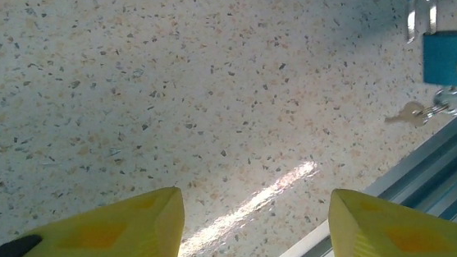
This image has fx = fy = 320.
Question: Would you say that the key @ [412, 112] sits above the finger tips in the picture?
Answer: yes

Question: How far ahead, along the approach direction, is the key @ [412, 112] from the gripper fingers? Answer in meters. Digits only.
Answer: 0.136

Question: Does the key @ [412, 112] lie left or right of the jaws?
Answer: right

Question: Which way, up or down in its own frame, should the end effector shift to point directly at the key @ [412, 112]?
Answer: down

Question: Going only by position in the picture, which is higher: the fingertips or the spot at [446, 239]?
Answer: the fingertips

